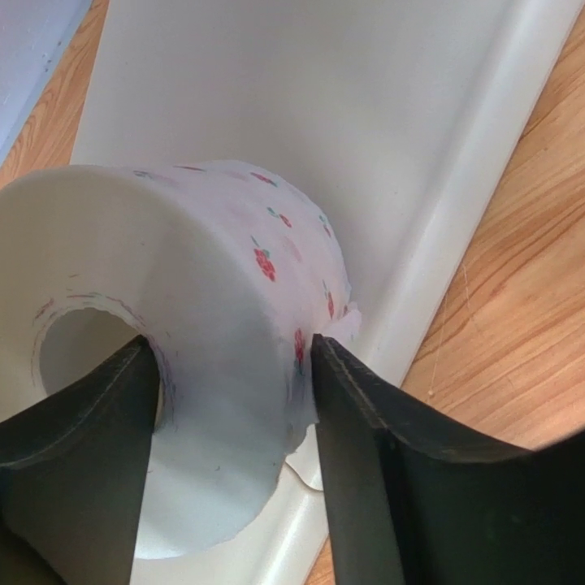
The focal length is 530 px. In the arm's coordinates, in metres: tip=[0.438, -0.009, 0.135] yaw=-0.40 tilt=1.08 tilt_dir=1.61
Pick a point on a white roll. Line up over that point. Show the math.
White roll: pixel (210, 256)
Going straight down, the gripper lands at: (231, 350)
Offset right in the picture ≈ 0.013 m (measured in the arm's xy plane; from this camera angle, the point appears left of the landing spot)
Offset up in the picture ≈ 0.024 m
Picture right, in the arm's axes = (cos(yaw), sin(yaw)) = (cos(-0.40), sin(-0.40)) = (0.921, -0.389)
Picture up, in the arm's axes = (-sin(yaw), cos(yaw)) = (0.389, 0.921)
Move = offset right · picture right + offset up · picture up = 0.013 · (0.921, -0.389) + 0.024 · (0.389, 0.921) = (0.021, 0.017) m
Target = tip + move = (0.438, -0.009) + (0.021, 0.017) = (0.459, 0.008) m
Length of the move = √(0.021² + 0.017²) = 0.027 m
Lined up to begin with (within 0.02 m)? 0.027 ≥ 0.02, so no
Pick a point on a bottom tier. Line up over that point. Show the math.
Bottom tier: pixel (405, 110)
Going straight down, the gripper lands at: (231, 350)
Offset right in the picture ≈ 0.017 m
Offset up in the picture ≈ 0.094 m
Picture right, in the arm's axes = (cos(yaw), sin(yaw)) = (cos(-0.40), sin(-0.40)) = (0.921, -0.389)
Picture up, in the arm's axes = (-sin(yaw), cos(yaw)) = (0.389, 0.921)
Move = offset right · picture right + offset up · picture up = 0.017 · (0.921, -0.389) + 0.094 · (0.389, 0.921) = (0.052, 0.080) m
Target = tip + move = (0.438, -0.009) + (0.052, 0.080) = (0.490, 0.071) m
Length of the move = √(0.052² + 0.080²) = 0.095 m
Lined up to begin with (within 0.02 m)? 0.095 ≥ 0.02, so no
